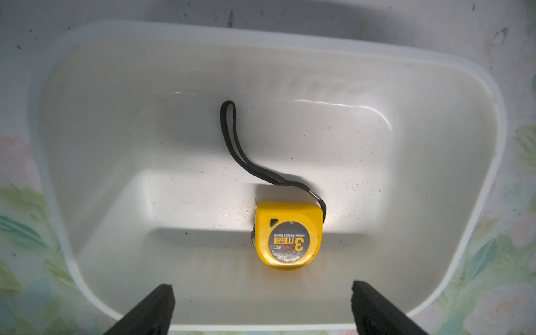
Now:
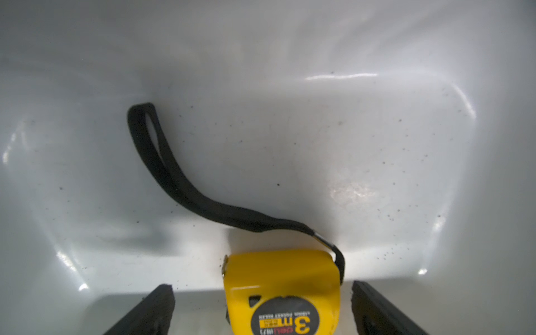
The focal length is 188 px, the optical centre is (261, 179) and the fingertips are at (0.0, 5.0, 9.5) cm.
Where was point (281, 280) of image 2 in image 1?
[291, 211]
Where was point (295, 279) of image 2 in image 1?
[299, 212]
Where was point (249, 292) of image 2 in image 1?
[271, 216]
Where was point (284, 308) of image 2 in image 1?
[290, 231]
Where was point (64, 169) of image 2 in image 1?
[167, 131]
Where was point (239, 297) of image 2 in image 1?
[264, 218]
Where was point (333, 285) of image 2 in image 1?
[319, 220]
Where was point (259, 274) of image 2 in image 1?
[277, 207]
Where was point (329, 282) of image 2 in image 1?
[317, 218]
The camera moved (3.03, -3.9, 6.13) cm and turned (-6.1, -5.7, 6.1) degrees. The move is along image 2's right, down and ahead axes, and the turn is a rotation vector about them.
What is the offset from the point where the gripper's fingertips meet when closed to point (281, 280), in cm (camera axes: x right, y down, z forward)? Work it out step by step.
Same point in image 1: (291, 211)
Lens distortion: small
With the camera's turn undone = (291, 211) rotated by (6.1, 5.7, -6.1) degrees = (312, 187)
Shift in y = 187 - 280 = -93 px
Pixels from centre = 187 - 179 = 8 px
Depth = (focal length * move down - pixels from centre * move ahead) / shift = (188 * (-3.9) - 8 * 6.13) / (-93) = (-733.2 - 49.04) / (-93) = -782.24 / (-93) = 8.4 cm
Right of the camera ≈ 0.9 cm
Down from the camera ≈ 4.2 cm
Offset = (right, down, depth) - fingertips = (0.9, 4.2, 8.4) - (0.0, 5.0, 9.5) = (0.9, -0.8, -1.1) cm
If I closed now, would that point be between the fingertips? maybe
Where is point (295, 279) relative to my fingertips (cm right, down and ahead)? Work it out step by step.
Same point in image 1: (299, 212)
Lens distortion: small
With the camera's turn undone = (299, 212) rotated by (6.1, 5.7, -6.1) degrees = (321, 187)
Shift in y = 187 - 279 = -92 px
Pixels from centre = 187 - 179 = 8 px
Depth = (focal length * move down - pixels from centre * move ahead) / shift = (188 * (-3.9) - 8 * 6.13) / (-92) = (-733.2 - 49.04) / (-92) = -782.24 / (-92) = 8.5 cm
Right of the camera ≈ 1.5 cm
Down from the camera ≈ 4.3 cm
Offset = (right, down, depth) - fingertips = (1.5, 4.3, 8.5) - (0.0, 5.0, 9.5) = (1.5, -0.7, -1.0) cm
If I closed now, would that point be between the fingertips? maybe
